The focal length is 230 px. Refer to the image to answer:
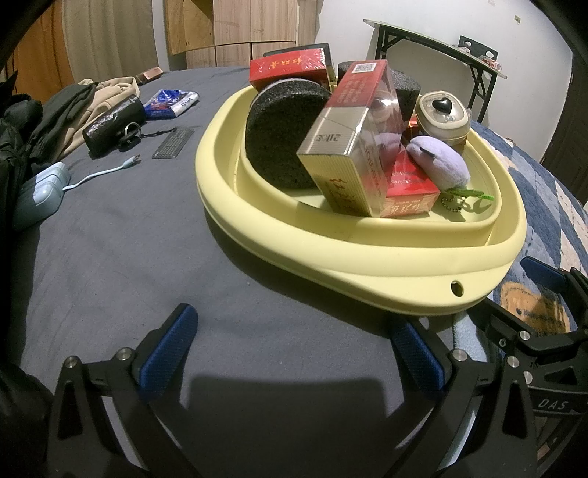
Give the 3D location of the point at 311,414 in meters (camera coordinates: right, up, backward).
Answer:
(0.009, -0.074, -0.076)

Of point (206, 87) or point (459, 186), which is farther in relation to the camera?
point (206, 87)

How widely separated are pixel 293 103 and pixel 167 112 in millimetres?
216

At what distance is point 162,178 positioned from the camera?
0.530ft

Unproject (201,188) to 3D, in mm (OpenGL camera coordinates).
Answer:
(-46, 27, -108)

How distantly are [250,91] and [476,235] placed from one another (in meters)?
0.228

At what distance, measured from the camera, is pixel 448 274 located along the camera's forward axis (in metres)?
0.080

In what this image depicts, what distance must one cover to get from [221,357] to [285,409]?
0.038m

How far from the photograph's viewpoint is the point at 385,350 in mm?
93

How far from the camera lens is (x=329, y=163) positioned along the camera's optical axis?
80mm

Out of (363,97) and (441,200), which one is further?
(441,200)

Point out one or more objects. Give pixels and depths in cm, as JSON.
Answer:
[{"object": "small keyboard-like strip", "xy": [173, 143], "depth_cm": 19.3}, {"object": "pale yellow basin", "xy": [368, 257], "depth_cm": 8.2}, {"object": "lilac plush keychain", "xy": [439, 161], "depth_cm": 12.1}, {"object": "blue packet", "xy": [173, 102], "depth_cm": 22.5}, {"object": "grey sheet", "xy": [110, 239], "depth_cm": 12.5}, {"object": "cream round tin", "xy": [443, 116], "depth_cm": 12.6}]

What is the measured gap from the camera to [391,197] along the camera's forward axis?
4.89 inches

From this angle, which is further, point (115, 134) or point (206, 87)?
point (206, 87)

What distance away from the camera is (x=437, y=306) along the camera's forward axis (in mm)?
74

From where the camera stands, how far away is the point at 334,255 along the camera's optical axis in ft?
0.276

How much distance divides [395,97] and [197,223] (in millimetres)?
148

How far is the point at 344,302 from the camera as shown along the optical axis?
108 mm
